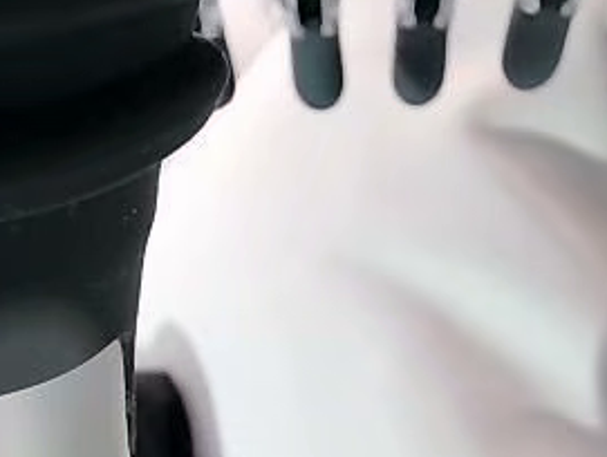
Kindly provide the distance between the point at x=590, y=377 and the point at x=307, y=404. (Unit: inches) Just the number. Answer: 4.8
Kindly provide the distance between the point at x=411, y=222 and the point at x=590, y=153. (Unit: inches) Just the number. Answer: 3.8
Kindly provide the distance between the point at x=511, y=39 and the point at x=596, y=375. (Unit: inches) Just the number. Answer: 7.0
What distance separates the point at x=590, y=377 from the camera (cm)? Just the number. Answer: 29.4
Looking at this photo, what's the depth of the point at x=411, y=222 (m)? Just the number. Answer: 0.320
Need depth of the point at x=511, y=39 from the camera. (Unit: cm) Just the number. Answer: 17.2
